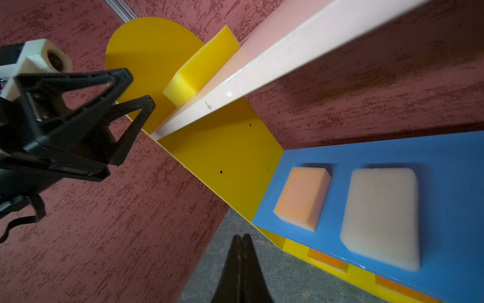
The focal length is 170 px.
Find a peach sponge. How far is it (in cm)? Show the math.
Pixel: (304, 196)
Edge pixels: (293, 224), (315, 167)
Apparent size = √((315 - 293)² + (224 - 167)²) = 61 px
Actual size ≈ 10.4 cm
Distance from the camera = focal length · actual size / apparent size = 170 · 10.4 / 61 = 29.0 cm
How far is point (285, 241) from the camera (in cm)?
44.1
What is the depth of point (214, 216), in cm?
74.2
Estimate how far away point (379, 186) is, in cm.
23.0
